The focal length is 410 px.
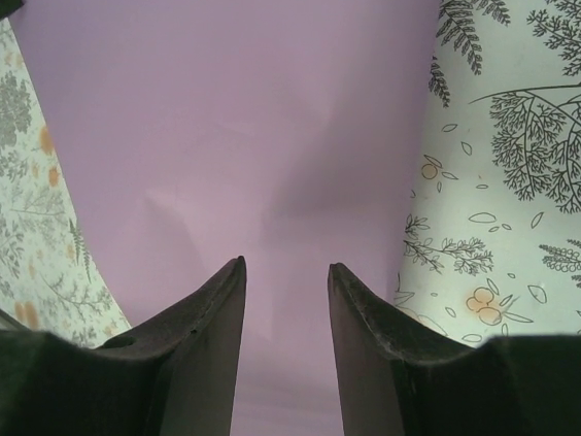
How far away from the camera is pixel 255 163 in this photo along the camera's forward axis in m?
0.23

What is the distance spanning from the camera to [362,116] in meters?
0.20

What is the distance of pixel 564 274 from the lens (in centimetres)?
16.5

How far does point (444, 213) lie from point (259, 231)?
0.10 m

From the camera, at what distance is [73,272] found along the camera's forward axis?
42.9cm

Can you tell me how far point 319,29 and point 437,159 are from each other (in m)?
0.08

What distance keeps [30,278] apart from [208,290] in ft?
1.65

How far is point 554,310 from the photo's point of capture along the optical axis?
0.17 metres

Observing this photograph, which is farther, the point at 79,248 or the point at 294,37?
the point at 79,248

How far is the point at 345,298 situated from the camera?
0.10 meters

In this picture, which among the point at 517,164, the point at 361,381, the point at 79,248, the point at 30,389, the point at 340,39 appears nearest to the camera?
the point at 30,389

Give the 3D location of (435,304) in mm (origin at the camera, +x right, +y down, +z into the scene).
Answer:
(71, 43, 199)

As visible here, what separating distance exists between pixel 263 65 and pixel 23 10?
142 mm

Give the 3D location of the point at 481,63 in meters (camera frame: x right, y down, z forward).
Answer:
(0.082, -0.066, 0.172)

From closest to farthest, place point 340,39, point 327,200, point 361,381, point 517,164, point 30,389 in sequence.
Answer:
point 30,389, point 361,381, point 517,164, point 340,39, point 327,200

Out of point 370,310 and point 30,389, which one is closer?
point 30,389

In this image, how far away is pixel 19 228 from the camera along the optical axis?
0.51m

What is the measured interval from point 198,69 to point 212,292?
160 millimetres

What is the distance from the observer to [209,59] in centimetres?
22.1

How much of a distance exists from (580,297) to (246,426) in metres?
0.23

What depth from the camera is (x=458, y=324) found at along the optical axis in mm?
193

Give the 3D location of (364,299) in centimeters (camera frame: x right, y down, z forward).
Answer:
(1.9, 2.1, 10.3)

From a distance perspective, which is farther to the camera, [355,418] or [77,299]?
[77,299]
